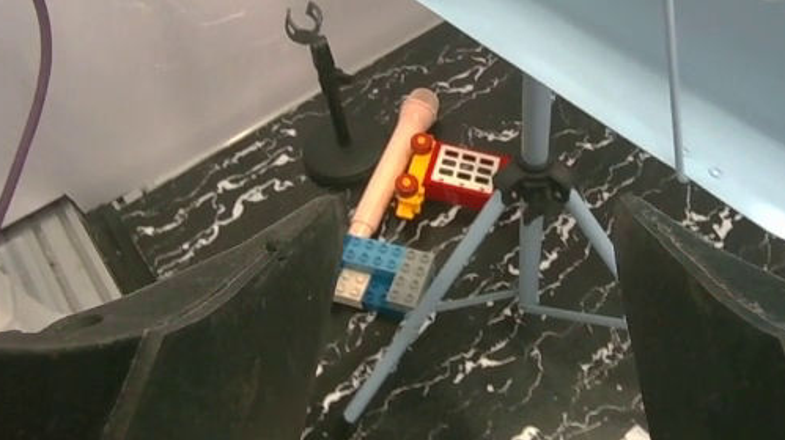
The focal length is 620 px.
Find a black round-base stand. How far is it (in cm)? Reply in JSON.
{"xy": [335, 165], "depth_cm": 78.1}
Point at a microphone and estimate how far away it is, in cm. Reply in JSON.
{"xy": [420, 109], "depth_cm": 80.8}
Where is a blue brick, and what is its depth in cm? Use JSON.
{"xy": [367, 255], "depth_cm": 66.7}
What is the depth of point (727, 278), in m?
0.09
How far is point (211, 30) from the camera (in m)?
0.78
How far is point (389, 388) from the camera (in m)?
0.61
